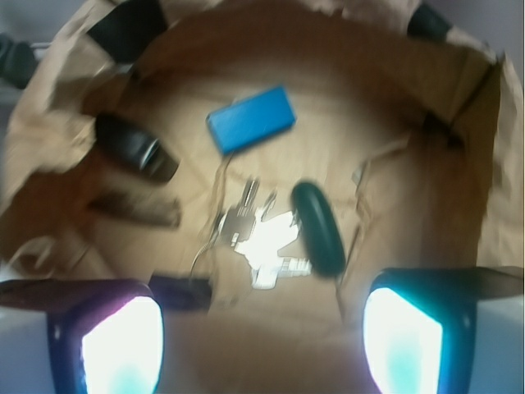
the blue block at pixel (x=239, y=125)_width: 3.2 cm
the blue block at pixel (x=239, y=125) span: 6.2 cm
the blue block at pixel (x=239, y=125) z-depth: 19.7 cm
